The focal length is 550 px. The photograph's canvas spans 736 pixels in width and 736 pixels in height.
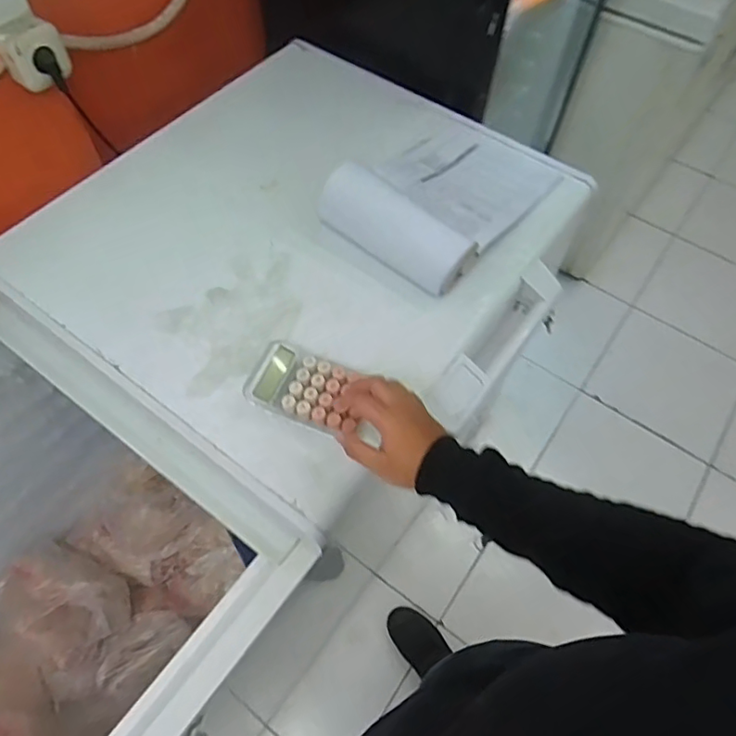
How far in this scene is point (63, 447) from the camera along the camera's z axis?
1.046 meters

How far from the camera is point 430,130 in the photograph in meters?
0.949

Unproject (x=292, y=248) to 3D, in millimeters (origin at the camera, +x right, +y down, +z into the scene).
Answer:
(-110, -173, 806)

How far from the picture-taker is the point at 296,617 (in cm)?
134.0

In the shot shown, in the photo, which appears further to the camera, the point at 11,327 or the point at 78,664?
the point at 78,664

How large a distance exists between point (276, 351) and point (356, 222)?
235mm

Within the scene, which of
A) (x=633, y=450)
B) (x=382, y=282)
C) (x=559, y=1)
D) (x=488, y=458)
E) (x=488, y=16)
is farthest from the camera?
(x=633, y=450)

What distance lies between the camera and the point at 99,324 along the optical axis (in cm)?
73.7

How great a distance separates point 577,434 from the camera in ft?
5.510

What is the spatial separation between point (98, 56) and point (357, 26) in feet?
1.576

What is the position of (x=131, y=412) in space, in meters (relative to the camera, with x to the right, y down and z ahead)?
(-0.300, 0.057, 0.703)

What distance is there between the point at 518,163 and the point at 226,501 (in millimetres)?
693

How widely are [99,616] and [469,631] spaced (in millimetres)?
809

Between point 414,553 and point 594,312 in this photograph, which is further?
point 594,312

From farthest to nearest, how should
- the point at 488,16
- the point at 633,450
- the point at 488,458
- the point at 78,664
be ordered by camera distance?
the point at 633,450
the point at 78,664
the point at 488,16
the point at 488,458

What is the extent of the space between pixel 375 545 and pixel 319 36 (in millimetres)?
1138

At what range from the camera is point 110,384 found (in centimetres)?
69.8

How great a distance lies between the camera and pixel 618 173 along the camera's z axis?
69.95 inches

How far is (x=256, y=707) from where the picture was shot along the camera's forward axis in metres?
1.251

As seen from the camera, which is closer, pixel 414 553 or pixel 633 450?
pixel 414 553

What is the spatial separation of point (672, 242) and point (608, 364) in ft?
2.126

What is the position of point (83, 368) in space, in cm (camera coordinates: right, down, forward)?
(-36.4, 0.1, 71.1)

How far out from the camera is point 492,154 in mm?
917
